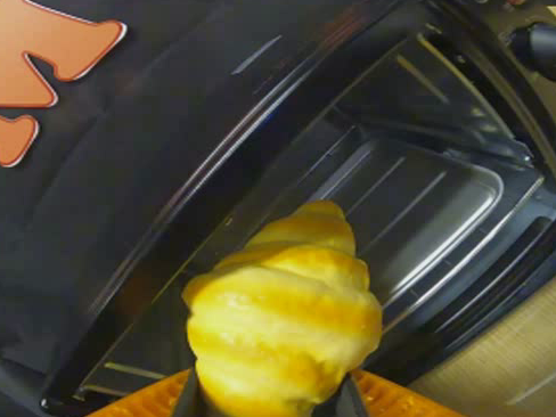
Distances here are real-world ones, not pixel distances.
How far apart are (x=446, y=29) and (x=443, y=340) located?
0.617 ft

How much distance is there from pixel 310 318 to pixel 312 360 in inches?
0.67

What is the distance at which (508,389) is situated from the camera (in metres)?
0.158

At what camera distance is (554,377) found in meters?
0.140

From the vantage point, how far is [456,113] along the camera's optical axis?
7.35 inches

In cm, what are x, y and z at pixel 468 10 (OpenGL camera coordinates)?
(7.5, 9.3, -11.4)

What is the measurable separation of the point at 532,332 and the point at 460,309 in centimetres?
5.0

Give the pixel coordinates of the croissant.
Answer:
(278, 335)

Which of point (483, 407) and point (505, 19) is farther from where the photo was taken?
point (483, 407)

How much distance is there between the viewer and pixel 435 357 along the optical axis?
7.63 inches

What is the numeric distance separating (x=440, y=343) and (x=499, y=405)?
59mm

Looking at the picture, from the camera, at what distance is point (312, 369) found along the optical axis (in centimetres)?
11.2

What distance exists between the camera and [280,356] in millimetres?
112

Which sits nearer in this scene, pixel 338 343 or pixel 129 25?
pixel 338 343

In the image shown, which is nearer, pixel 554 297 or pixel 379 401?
pixel 379 401

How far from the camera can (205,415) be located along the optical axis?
0.117 m

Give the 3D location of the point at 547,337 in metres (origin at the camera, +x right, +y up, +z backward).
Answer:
(0.155, -0.079, -0.159)

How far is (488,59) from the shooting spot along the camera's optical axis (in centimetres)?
12.7
